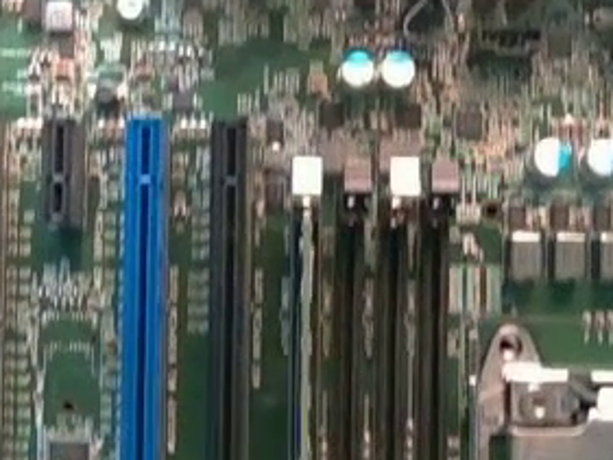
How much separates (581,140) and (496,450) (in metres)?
0.077

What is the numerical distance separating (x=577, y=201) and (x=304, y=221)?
69 millimetres

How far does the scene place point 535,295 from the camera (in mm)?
210

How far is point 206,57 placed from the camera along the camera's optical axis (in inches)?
8.30

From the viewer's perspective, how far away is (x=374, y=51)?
0.692 ft

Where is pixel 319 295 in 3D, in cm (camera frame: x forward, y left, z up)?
(20.8, -0.3, -1.6)

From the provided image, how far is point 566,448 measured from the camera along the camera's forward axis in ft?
0.660

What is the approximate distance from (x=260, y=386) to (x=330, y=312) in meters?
0.025

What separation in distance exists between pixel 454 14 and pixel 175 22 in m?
0.069

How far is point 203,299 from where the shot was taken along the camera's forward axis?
210 millimetres

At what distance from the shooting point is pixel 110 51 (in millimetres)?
211

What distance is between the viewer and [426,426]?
20.7cm

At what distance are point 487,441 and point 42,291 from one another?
11.4cm

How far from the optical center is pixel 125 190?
0.203m

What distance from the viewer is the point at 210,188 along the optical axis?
0.204 metres

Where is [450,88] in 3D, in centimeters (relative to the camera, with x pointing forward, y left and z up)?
(21.1, -3.5, 3.5)

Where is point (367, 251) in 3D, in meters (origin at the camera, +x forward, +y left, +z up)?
(0.207, -0.014, -0.005)

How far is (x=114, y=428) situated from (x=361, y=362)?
62 millimetres
